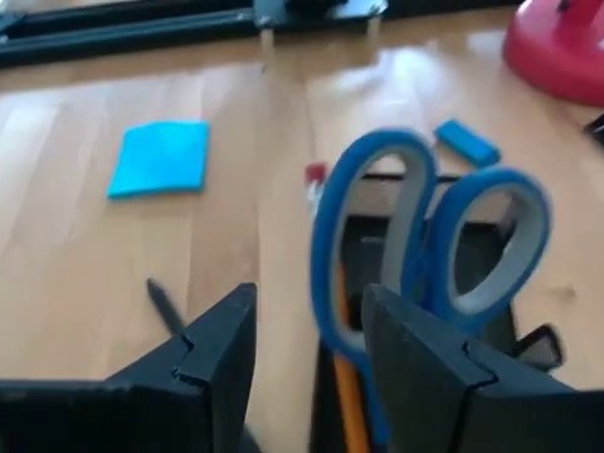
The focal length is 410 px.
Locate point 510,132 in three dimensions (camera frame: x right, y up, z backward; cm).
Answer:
(16.1, 7.3, -32.7)

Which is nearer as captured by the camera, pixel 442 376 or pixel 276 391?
pixel 442 376

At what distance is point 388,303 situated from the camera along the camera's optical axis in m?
0.090

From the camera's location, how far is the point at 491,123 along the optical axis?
334 mm

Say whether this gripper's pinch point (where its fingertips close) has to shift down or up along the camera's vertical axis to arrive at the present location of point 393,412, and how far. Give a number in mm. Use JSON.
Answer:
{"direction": "down", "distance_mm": 19}

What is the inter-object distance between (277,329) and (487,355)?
0.619 ft

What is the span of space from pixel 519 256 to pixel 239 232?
18.6 cm

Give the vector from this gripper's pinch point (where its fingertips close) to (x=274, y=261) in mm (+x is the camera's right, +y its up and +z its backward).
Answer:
(-21, -3, -162)

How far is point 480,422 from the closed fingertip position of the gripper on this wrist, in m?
0.058

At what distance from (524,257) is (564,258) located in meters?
0.154

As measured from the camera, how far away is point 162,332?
0.247 meters

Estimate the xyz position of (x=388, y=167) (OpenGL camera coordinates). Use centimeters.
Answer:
(6.2, 4.3, -30.4)

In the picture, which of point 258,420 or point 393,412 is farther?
point 258,420

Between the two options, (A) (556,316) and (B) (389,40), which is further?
(B) (389,40)

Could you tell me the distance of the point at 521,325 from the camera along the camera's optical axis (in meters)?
0.242

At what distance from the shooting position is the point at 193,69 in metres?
0.394

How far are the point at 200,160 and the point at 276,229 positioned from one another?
0.087 metres

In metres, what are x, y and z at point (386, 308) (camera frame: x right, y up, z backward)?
(0.018, -0.018, -0.088)

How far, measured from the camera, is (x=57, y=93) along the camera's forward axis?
386 millimetres

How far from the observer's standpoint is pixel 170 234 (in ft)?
0.943

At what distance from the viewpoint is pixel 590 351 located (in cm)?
23.2

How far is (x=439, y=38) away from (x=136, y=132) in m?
0.297

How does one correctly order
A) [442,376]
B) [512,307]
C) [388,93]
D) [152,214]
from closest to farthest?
1. [442,376]
2. [512,307]
3. [152,214]
4. [388,93]

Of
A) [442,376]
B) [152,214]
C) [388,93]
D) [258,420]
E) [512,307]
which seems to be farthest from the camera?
[388,93]

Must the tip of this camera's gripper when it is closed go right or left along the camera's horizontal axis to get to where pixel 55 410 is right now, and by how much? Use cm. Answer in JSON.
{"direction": "left", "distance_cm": 2.3}

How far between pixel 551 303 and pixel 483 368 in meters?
0.222

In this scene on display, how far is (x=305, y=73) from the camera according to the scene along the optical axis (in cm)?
38.1
